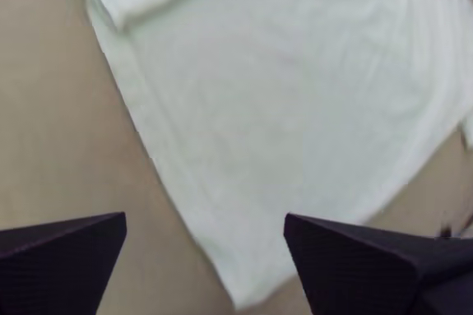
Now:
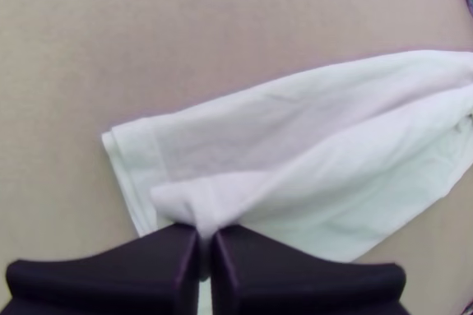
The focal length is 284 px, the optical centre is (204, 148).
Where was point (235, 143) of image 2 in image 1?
out of view
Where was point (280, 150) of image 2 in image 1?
out of view
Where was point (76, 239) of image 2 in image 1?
[39, 19]
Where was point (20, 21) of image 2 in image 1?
out of view
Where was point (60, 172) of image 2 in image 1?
out of view
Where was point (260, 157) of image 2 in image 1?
out of view
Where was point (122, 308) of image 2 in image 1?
on the gripper
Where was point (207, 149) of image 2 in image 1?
out of view
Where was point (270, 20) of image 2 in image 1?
out of view
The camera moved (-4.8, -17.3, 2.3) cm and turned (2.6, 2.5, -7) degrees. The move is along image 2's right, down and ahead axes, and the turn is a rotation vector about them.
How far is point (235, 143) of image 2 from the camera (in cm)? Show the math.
Same point in image 1: out of view, so can't triangulate
Estimated depth ≈ 18.2 cm
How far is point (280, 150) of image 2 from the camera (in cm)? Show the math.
Same point in image 1: out of view, so can't triangulate
Estimated depth ≈ 19.0 cm
